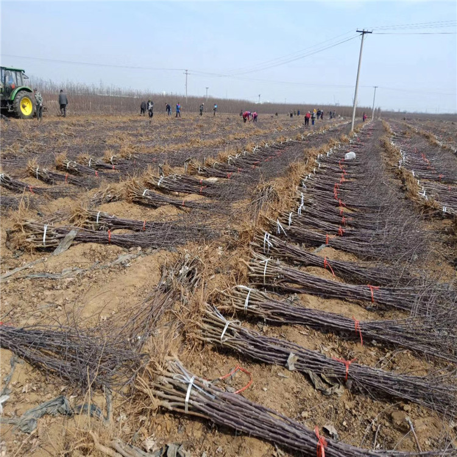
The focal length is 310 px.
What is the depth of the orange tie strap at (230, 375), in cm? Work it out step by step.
Endpoints: (219, 377), (252, 381)
Physical size ≈ 30.7 cm
Size in the image = √((252 - 219)² + (381 - 377)²) = 33 px
Depth = focal length × physical size / size in the image = 310 × 30.7 / 33 = 288.4 cm
